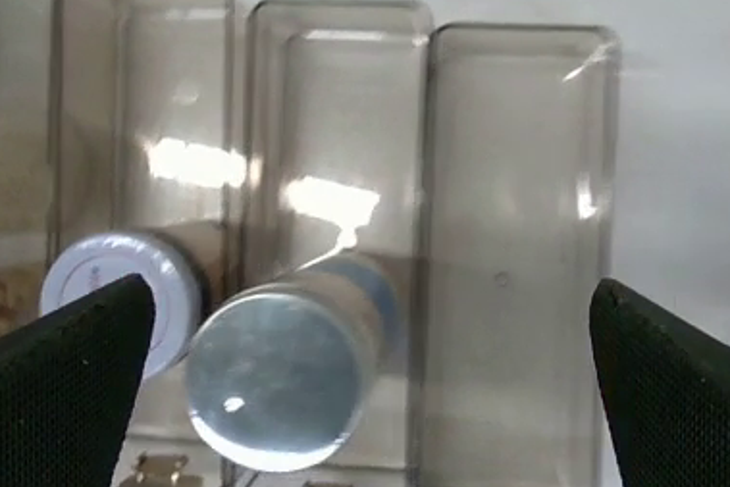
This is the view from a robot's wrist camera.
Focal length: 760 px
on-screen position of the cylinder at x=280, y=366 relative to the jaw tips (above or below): below
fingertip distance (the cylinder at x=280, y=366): 9.7cm
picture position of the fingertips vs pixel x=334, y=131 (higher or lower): lower
